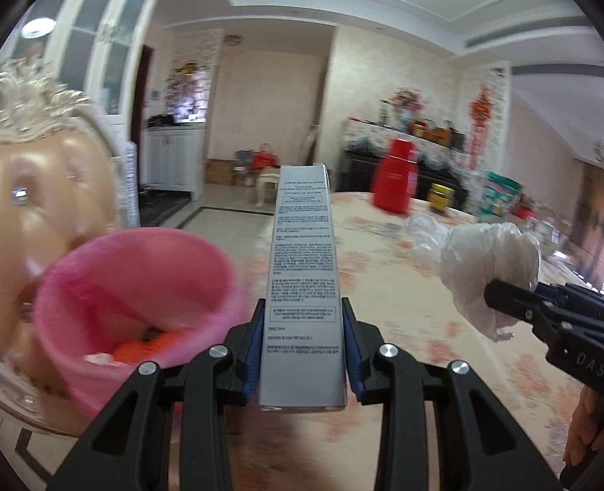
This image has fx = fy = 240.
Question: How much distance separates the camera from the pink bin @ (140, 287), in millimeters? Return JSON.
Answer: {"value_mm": 310}

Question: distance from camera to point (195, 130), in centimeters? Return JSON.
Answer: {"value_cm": 257.4}

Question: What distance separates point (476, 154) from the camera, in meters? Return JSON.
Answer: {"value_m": 2.157}

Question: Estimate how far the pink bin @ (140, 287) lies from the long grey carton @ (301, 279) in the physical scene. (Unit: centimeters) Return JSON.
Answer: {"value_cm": 31.9}

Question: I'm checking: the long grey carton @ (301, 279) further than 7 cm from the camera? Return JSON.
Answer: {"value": true}

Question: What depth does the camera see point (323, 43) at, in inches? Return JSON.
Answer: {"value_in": 105.5}

